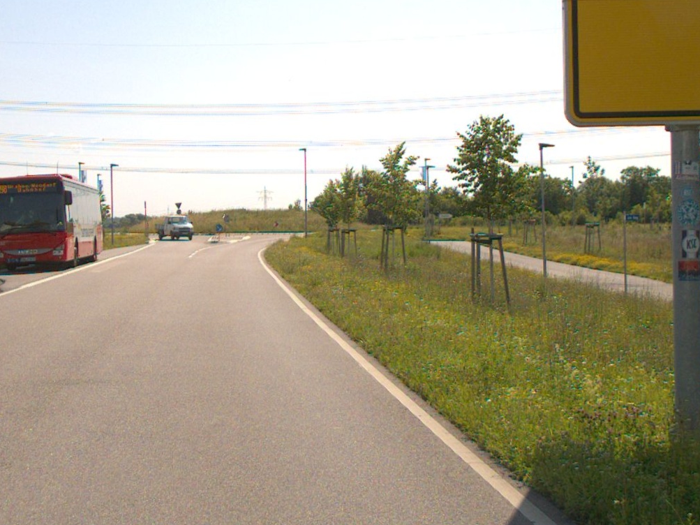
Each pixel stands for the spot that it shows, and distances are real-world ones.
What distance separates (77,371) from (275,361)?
2279mm

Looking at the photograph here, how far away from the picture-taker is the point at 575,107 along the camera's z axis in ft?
29.2

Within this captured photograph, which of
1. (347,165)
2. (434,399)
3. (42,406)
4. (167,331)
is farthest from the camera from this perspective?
(347,165)

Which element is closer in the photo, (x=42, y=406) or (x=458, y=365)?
(x=42, y=406)

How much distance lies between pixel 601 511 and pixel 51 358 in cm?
784

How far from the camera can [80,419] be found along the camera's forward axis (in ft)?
28.3

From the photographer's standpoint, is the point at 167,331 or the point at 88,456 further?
the point at 167,331

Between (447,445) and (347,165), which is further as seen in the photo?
(347,165)

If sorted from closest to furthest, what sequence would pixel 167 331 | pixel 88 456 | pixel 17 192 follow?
pixel 88 456 → pixel 167 331 → pixel 17 192

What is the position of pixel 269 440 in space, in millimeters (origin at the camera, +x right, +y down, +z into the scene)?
(-570, 1198, 7975)

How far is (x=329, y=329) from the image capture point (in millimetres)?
16647

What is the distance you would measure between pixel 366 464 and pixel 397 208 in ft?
100

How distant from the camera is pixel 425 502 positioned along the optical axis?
20.7ft

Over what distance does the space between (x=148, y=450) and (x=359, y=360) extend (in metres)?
5.57

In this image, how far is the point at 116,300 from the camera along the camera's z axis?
852 inches

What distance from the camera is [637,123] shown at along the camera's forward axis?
9.26 meters

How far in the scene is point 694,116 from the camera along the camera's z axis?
29.3 feet

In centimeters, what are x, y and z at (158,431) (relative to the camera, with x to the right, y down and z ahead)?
(-137, 115, 803)

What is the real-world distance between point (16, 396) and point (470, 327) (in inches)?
280

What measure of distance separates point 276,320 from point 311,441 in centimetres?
978

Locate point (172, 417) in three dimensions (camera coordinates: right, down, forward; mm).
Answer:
(-1398, 1164, 8853)

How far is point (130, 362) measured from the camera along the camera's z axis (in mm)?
12208

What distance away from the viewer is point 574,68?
8.88 m
